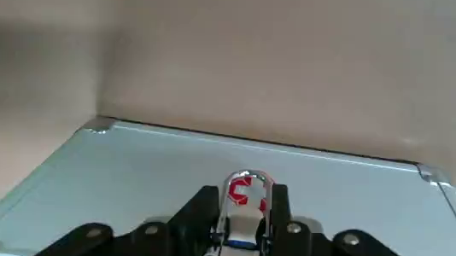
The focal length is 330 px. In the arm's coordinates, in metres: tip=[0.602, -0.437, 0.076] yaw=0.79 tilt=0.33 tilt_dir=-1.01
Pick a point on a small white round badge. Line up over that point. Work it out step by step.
Small white round badge: at (244, 190)
Where the gripper would land: (243, 201)
Offset right in the picture ≈ -0.001 m
Offset up in the picture ≈ -0.004 m
Picture right, in the arm's axes = (cos(yaw), sin(yaw)) = (cos(0.79), sin(0.79)) = (0.704, 0.710)
Picture up, in the arm's axes = (-sin(yaw), cos(yaw)) = (-0.710, 0.704)
Move = offset right · picture right + offset up · picture up = -0.001 · (0.704, 0.710) + (-0.004) · (-0.710, 0.704) = (0.002, -0.004) m
New position = tip + move = (0.602, -0.437) + (0.002, -0.004) = (0.604, -0.441) m
Length of the move = √(0.002² + (-0.004)²) = 0.004 m
Lined up to begin with (within 0.02 m)? 0.004 < 0.02, so yes
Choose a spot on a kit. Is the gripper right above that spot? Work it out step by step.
Kit: at (354, 183)
Where the gripper would land: (243, 201)
Offset right in the picture ≈ 0.060 m
Offset up in the picture ≈ -0.019 m (measured in the arm's xy plane; from this camera angle, the point appears above the landing spot)
Picture right, in the arm's axes = (cos(yaw), sin(yaw)) = (cos(0.79), sin(0.79)) = (0.704, 0.710)
Picture up, in the arm's axes = (-sin(yaw), cos(yaw)) = (-0.710, 0.704)
Move = offset right · picture right + offset up · picture up = 0.060 · (0.704, 0.710) + (-0.019) · (-0.710, 0.704) = (0.056, 0.029) m
New position = tip + move = (0.602, -0.437) + (0.056, 0.029) = (0.658, -0.408) m
Length of the move = √(0.056² + 0.029²) = 0.063 m
Lined up (within 0.02 m)? 0.063 ≥ 0.02, so no
